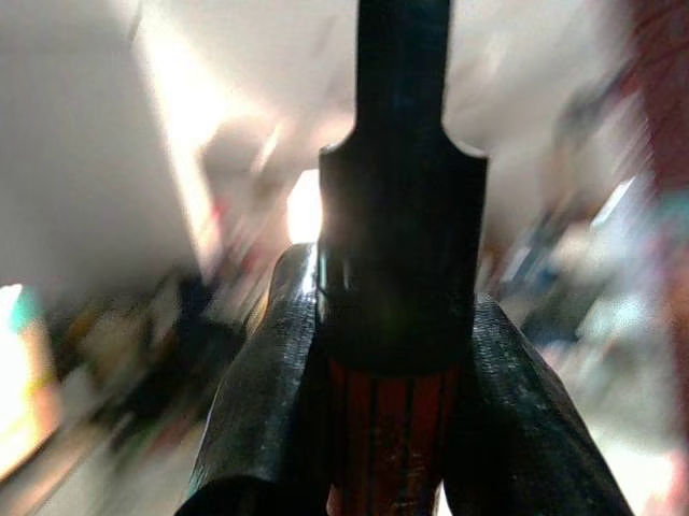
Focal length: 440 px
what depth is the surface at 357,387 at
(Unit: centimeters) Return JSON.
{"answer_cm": 6.2}
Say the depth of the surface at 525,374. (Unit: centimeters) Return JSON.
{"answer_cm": 5.9}
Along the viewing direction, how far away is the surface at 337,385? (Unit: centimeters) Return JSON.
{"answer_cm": 6.3}
